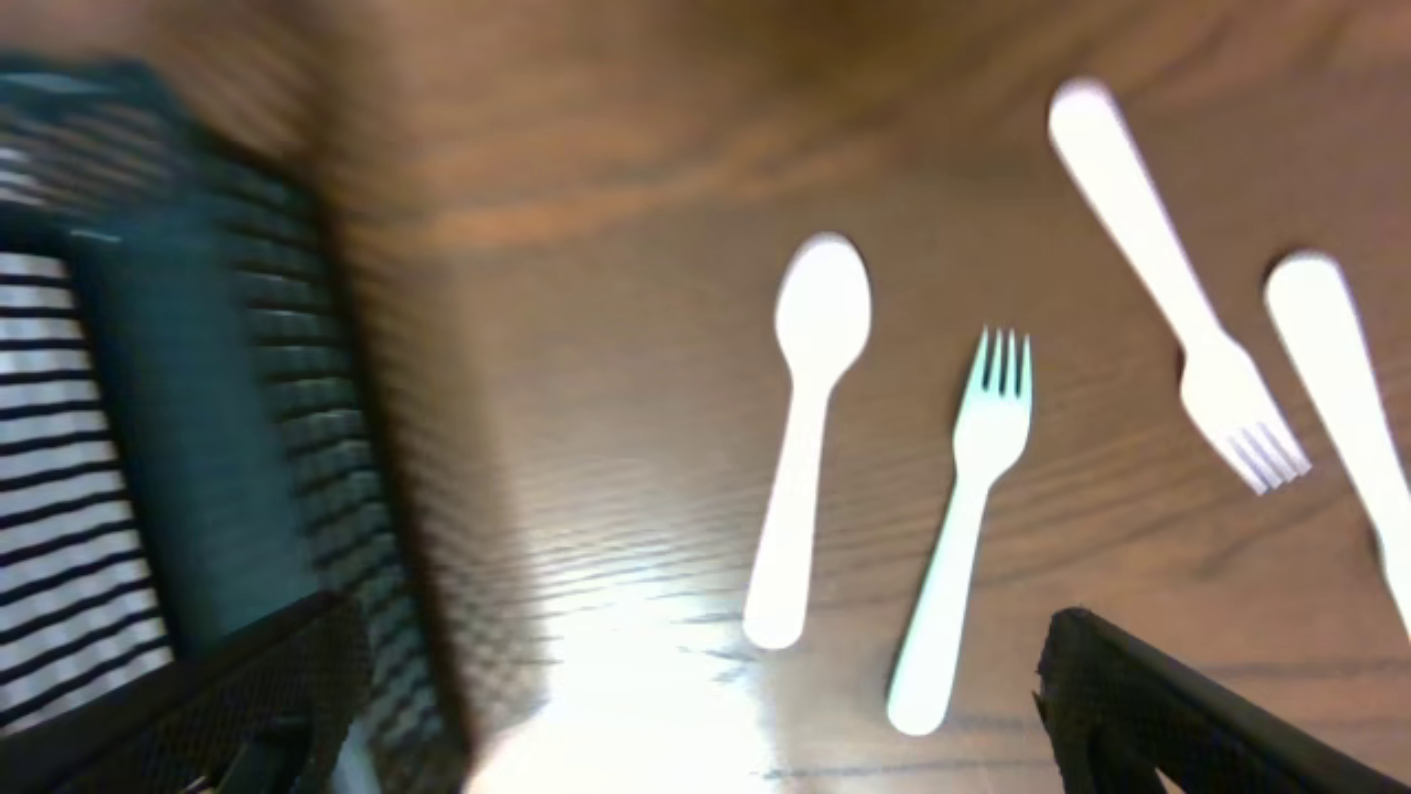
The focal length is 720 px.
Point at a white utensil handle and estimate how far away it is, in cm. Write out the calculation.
Location: (1090, 135)
Endpoints: (1065, 84), (1194, 342)
Size in the image = sqrt((1194 - 1065)^2 + (342 - 84)^2) = 288 px
Real size: about 10.7 cm
Depth = focal length * real size / size in the image = 720 * 10.7 / 288 = 26.7 cm
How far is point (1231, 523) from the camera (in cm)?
26.9
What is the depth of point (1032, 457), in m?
0.27
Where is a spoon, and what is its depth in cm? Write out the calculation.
Location: (825, 296)
Endpoints: (787, 645), (832, 235)
Size in the image = sqrt((832 - 787)^2 + (645 - 235)^2) = 412 px
Real size: about 16.2 cm
Depth = focal length * real size / size in the image = 720 * 16.2 / 412 = 28.3 cm
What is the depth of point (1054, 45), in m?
0.26
